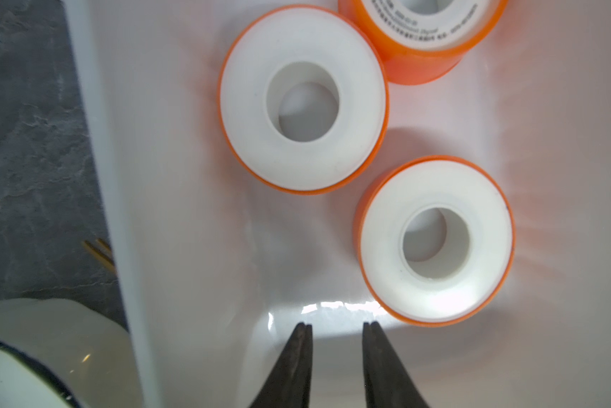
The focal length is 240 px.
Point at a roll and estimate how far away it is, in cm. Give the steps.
Position in the image: (287, 141)
Opposite edges: (219, 99), (388, 99)
Span in the image = 388 - 219 = 169 px
Actual span ≈ 6.9 cm
Distance from the camera = focal length × actual span / span in the image = 240 × 6.9 / 169 = 9.8 cm
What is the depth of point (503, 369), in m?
0.12
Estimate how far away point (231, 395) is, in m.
0.09
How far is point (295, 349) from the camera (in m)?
0.08
